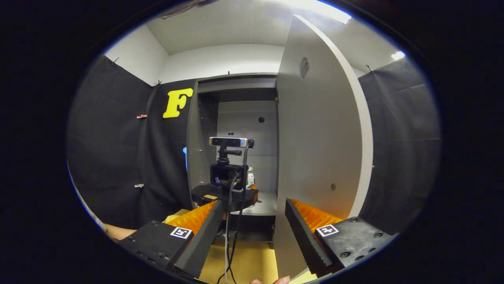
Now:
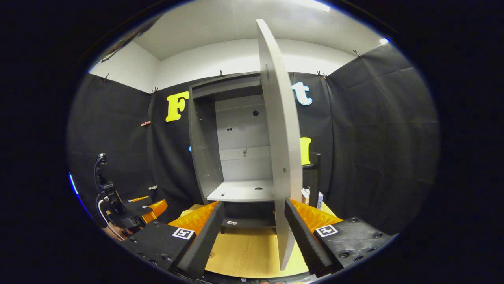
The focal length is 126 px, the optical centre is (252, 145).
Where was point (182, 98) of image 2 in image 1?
[183, 95]
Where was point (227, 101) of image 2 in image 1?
[232, 103]
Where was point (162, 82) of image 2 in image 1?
[166, 76]
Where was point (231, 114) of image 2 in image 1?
[234, 118]
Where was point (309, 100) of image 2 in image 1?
hidden
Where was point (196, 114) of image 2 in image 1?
[198, 111]
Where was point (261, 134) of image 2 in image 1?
[264, 142]
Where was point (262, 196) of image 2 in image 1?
[261, 210]
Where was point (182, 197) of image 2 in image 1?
[169, 200]
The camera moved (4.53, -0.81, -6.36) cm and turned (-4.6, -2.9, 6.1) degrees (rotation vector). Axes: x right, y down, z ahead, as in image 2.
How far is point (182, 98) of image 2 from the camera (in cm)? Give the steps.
Same point in image 1: (183, 95)
Lens distortion: too large to triangulate
Estimated depth ≈ 90.5 cm
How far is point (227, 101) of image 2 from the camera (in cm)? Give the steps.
Same point in image 1: (232, 103)
Lens distortion: too large to triangulate
Estimated depth ≈ 77.3 cm
